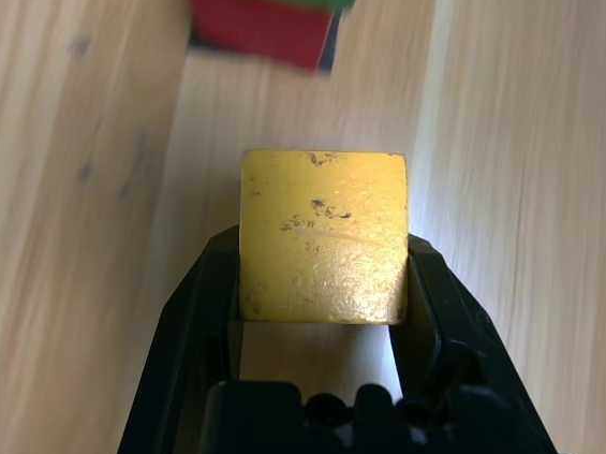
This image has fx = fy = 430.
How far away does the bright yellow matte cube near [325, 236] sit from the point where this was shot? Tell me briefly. 9.6 centimeters.
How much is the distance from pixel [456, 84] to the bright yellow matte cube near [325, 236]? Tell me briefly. Looks like 8.6 centimeters.
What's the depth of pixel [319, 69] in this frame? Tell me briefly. About 14.4 centimeters.
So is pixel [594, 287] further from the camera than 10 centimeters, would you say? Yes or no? Yes.
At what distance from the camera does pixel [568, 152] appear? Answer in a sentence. The camera is 14.7 centimeters from pixel [568, 152].
